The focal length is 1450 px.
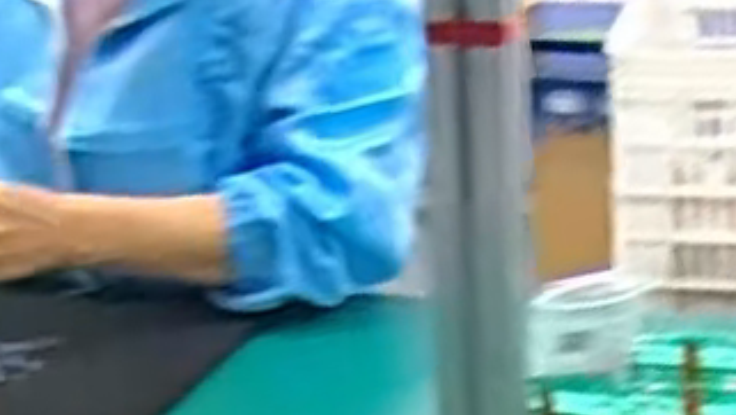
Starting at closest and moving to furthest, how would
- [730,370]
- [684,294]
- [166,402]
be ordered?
[730,370] < [166,402] < [684,294]

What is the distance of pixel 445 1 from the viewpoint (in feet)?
2.174

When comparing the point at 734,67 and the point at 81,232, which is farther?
the point at 734,67

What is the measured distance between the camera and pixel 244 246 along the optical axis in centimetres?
101.3

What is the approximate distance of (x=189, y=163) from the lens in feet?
3.396

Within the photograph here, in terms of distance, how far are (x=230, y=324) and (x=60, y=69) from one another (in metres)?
0.226

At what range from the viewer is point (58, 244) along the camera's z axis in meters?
0.953

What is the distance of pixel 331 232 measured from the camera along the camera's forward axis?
99.7 centimetres

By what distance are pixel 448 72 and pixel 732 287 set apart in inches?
40.90

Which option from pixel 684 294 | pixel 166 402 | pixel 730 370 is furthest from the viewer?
pixel 684 294

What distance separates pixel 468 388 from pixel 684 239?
98.9cm

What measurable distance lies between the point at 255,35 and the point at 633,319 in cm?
35.3

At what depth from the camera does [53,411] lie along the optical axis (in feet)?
2.778

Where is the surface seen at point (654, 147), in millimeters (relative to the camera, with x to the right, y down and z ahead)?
(332, -69, 1665)

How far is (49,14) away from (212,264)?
0.223 metres

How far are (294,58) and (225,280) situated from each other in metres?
0.164

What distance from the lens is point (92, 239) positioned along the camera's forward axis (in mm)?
964

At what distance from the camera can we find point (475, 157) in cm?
67.5

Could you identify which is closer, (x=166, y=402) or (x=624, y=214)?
(x=166, y=402)

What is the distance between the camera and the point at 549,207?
2.481 meters

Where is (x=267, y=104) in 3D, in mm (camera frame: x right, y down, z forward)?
(-71, -73, 1033)

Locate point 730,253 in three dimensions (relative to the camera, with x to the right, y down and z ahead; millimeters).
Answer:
(412, 52, 1627)

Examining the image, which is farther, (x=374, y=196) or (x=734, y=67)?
(x=734, y=67)
